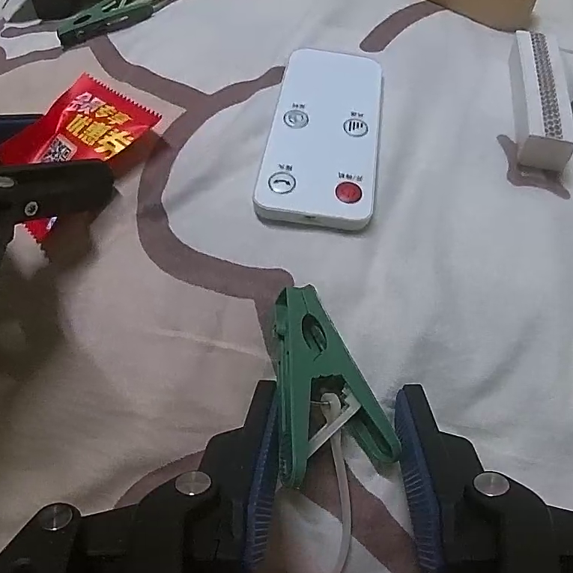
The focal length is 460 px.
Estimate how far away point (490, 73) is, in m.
0.18
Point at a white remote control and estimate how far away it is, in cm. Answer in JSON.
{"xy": [318, 168], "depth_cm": 15.1}
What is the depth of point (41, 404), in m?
0.12
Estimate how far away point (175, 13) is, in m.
0.20
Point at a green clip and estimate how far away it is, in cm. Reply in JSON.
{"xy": [314, 365], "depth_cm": 10.9}
